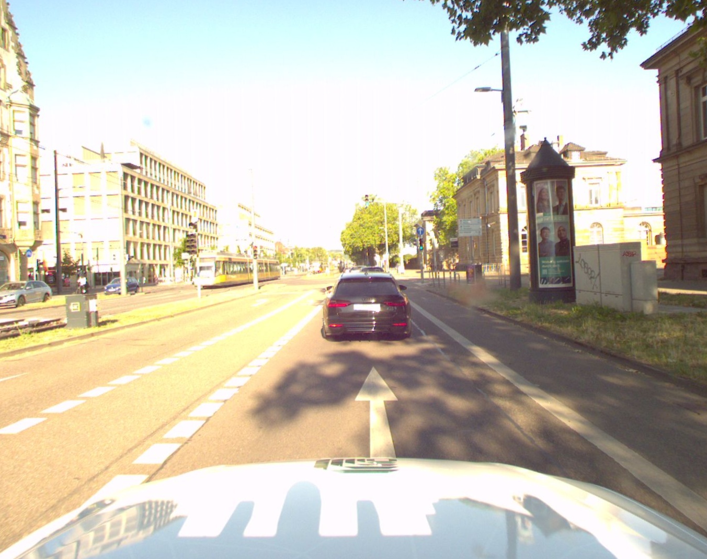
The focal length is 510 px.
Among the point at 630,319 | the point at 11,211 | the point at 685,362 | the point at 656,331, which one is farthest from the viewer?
the point at 11,211

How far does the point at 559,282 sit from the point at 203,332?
10.9 metres

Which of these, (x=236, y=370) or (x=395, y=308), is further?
(x=395, y=308)

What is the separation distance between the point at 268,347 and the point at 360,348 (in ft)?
5.92

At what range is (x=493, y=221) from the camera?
52198mm

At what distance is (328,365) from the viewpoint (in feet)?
25.4

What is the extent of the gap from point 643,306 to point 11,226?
141 ft

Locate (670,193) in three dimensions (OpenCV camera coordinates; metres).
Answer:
(13.77, -3.70, 22.12)

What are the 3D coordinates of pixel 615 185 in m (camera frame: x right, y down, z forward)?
(25.46, -9.10, 49.52)

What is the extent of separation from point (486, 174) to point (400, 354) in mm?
47611

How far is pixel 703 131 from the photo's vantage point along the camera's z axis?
66.6 feet

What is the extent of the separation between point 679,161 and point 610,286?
12.8m

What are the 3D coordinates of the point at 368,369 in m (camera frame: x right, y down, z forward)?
(0.22, 1.30, 7.48)

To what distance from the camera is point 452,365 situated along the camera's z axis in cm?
773

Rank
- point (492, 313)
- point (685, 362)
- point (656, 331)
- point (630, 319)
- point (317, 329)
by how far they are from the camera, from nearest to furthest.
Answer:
point (685, 362)
point (656, 331)
point (630, 319)
point (317, 329)
point (492, 313)

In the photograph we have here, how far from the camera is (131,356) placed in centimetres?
887

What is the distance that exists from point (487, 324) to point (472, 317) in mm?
1603

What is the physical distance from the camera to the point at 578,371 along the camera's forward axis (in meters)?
7.12

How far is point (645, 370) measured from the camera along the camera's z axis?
23.1 ft

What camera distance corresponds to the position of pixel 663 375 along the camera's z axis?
6632 mm

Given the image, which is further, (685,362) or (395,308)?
(395,308)

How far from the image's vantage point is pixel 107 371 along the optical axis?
25.3 feet

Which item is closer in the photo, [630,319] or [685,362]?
[685,362]
